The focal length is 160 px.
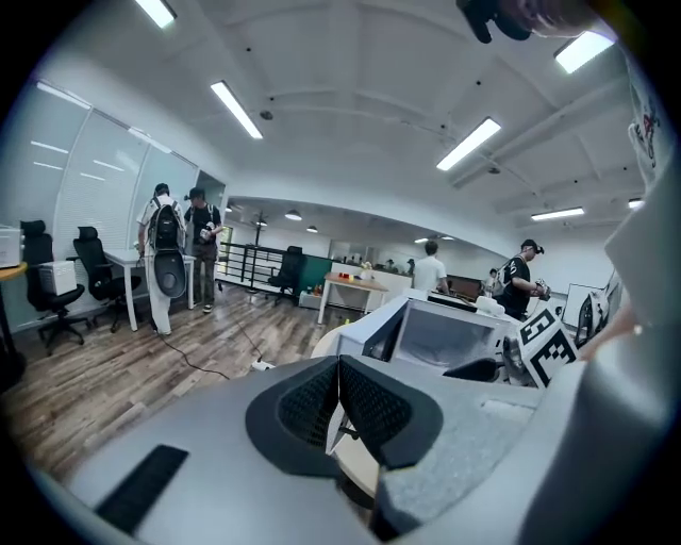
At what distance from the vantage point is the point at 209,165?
2.433 meters

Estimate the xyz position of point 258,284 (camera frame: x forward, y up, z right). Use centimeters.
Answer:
(349.1, -22.3, -189.0)

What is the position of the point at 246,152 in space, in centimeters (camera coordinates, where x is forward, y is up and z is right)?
(305.8, 300.5, -228.9)

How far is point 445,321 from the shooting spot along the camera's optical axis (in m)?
0.585

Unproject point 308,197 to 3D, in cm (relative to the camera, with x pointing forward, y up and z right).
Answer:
(322.1, 166.7, -68.0)

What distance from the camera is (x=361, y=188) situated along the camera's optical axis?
10.396ft

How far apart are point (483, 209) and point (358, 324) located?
196.72 inches

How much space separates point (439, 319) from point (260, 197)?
3.978 meters

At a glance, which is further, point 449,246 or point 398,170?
point 449,246

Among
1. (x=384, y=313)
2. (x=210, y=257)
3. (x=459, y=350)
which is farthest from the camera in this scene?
(x=210, y=257)

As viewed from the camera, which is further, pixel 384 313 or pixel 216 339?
pixel 216 339

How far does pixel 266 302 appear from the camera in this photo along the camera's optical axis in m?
2.905

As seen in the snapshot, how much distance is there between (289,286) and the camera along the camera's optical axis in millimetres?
3177

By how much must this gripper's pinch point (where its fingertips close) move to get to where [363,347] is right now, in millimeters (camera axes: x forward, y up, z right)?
(57, -26, 18)

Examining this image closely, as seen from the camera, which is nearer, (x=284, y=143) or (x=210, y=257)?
(x=210, y=257)

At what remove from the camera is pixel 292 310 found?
112.12 inches

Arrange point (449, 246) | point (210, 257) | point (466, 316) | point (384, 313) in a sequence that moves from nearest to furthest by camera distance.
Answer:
point (384, 313), point (466, 316), point (210, 257), point (449, 246)

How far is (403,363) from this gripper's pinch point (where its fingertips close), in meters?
0.485

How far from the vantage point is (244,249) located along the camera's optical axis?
11.643 ft

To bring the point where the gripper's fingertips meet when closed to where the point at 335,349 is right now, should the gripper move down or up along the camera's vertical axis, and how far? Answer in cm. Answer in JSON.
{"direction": "down", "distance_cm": 3.7}

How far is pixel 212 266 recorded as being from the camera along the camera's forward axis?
2.129m

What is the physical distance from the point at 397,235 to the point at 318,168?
112.28 inches

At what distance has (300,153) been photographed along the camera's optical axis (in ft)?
10.019

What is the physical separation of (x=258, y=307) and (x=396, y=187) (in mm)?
3671

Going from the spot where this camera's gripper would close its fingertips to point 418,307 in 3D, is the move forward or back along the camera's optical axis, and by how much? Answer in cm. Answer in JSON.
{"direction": "forward", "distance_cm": 35.3}

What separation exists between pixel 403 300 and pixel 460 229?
4.050 m

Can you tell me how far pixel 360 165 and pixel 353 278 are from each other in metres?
2.447
